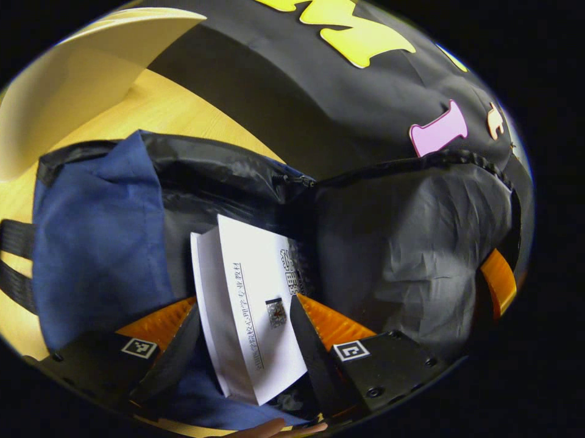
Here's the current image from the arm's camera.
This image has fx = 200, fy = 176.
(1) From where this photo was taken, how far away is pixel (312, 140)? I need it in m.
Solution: 0.442
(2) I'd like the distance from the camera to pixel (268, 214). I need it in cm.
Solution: 21.0
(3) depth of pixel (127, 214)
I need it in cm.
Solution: 9.0
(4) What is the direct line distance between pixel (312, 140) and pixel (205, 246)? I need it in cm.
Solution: 41.8
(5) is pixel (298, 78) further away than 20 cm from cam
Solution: yes
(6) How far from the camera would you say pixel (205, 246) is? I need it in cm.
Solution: 12.1
